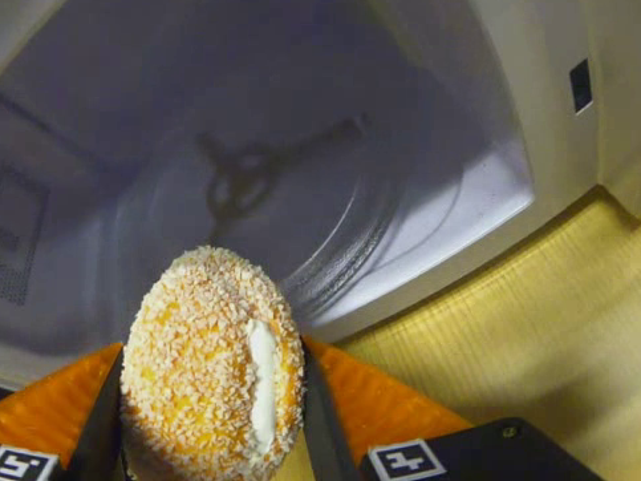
1. What's the z-distance of the round bun at 213,375 from the camera? A rough figure will do.
11cm
2. Estimate depth: the spot at 264,209. A rough figure will do.
25cm
3. Does the spot at 556,218 or the spot at 216,388 sit farther from the camera?
the spot at 556,218
